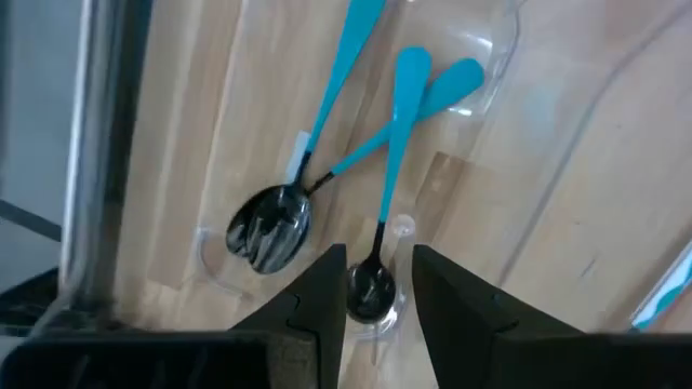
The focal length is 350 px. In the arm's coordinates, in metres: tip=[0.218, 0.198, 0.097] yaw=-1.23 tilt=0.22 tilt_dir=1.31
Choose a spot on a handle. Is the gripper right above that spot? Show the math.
Handle: at (414, 57)
Going straight down, the gripper lands at: (398, 191)
Error right in the image: about 0.007 m
Error up in the image: about 0.073 m
Image right, in the arm's axes = (cos(yaw), sin(yaw)) = (cos(-1.23), sin(-1.23)) = (0.334, -0.942)
Image up, in the arm's axes = (-sin(yaw), cos(yaw)) = (0.942, 0.334)
Move = error right * image right + error up * image up = 0.007 * (0.334, -0.942) + 0.073 * (0.942, 0.334) = (0.071, 0.018) m
New position = tip + move = (0.218, 0.198) + (0.071, 0.018) = (0.289, 0.216) m
Distance to move = sqrt(0.071^2 + 0.018^2) = 0.073 m
Lined up (within 0.02 m)? 0.073 >= 0.02, so no
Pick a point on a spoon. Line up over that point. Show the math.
Spoon: at (371, 280)
Going straight down, the gripper lands at: (398, 191)
Error right in the image: about -0.015 m
Error up in the image: about -0.054 m
Image right, in the arm's axes = (cos(yaw), sin(yaw)) = (cos(-1.23), sin(-1.23)) = (0.334, -0.942)
Image up, in the arm's axes = (-sin(yaw), cos(yaw)) = (0.942, 0.334)
Move = error right * image right + error up * image up = -0.015 * (0.334, -0.942) + (-0.054) * (0.942, 0.334) = (-0.056, -0.004) m
New position = tip + move = (0.218, 0.198) + (-0.056, -0.004) = (0.162, 0.194) m
Distance to move = sqrt((-0.056)^2 + (-0.004)^2) = 0.056 m
Lined up before the move (within 0.02 m)? 0.056 >= 0.02, so no
